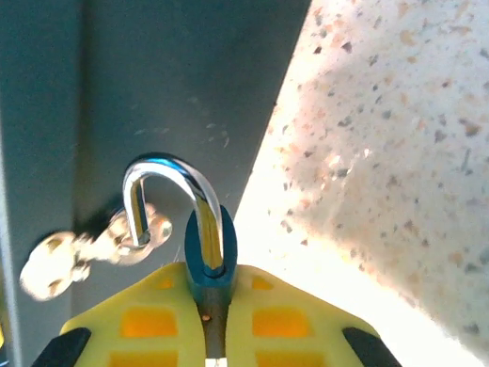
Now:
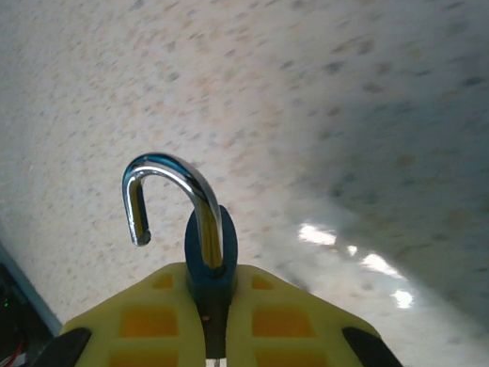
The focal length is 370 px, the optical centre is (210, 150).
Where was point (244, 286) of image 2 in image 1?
on the gripper
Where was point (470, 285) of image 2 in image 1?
out of view
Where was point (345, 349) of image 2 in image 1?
on the gripper
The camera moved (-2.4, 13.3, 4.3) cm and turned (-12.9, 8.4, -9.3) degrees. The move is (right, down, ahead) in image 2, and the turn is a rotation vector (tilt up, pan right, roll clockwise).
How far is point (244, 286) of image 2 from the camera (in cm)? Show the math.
Same point in image 1: it moves with the camera, so can't triangulate
Depth by eye ≈ 8.1 cm
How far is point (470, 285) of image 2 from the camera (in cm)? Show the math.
Same point in image 1: out of view, so can't triangulate
Depth by eye ≈ 8.2 cm
